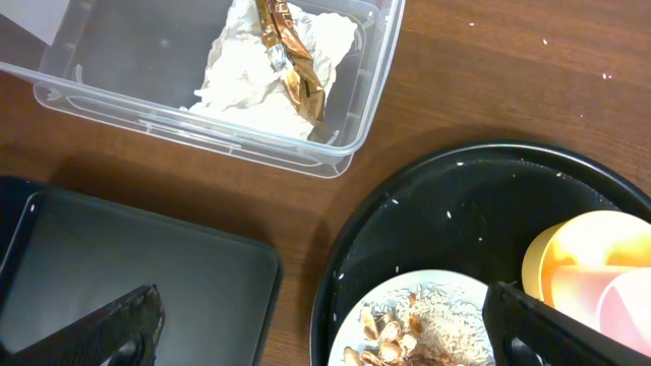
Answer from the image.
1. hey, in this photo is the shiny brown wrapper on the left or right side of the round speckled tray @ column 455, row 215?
left
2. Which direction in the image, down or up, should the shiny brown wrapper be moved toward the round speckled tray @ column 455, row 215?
down
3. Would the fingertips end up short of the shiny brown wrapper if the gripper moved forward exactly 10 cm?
yes
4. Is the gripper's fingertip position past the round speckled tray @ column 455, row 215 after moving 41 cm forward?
yes
